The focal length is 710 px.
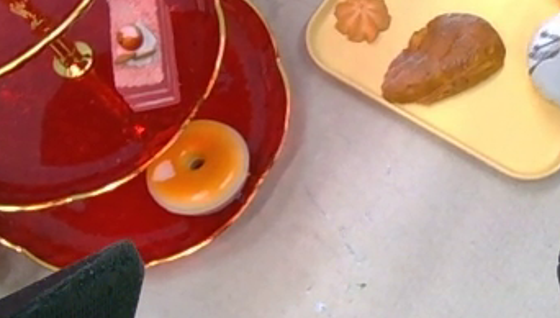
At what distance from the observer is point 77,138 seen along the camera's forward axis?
1.378ft

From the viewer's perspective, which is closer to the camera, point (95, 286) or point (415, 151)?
point (95, 286)

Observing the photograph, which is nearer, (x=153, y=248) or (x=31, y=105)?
(x=31, y=105)

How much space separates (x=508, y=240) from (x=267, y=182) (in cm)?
17.7

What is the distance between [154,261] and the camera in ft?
1.571

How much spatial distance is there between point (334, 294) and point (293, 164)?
0.324ft

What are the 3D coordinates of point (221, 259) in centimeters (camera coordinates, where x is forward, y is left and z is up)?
(50.9, 3.8, -7.0)

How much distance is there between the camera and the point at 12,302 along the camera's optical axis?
0.372 feet

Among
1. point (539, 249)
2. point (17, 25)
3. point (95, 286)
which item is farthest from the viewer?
point (539, 249)

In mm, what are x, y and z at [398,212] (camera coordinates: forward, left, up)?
(498, -85, -38)

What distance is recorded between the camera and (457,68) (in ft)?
1.644

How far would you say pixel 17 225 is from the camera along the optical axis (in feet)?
1.647

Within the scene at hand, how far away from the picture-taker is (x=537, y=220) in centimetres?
47.9

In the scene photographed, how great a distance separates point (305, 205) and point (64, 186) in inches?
6.85

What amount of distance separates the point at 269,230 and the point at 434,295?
125 millimetres

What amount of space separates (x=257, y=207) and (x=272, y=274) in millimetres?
50

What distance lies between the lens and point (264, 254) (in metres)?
0.505

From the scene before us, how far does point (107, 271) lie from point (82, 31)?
1.087 feet

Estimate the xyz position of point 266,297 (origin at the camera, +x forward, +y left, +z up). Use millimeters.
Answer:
(495, 8, -94)

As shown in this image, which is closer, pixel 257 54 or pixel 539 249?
pixel 539 249

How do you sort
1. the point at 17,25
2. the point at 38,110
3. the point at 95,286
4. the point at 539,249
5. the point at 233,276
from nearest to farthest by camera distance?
the point at 95,286
the point at 17,25
the point at 38,110
the point at 539,249
the point at 233,276

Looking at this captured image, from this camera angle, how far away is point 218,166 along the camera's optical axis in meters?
0.490

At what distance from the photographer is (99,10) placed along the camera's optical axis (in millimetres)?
439
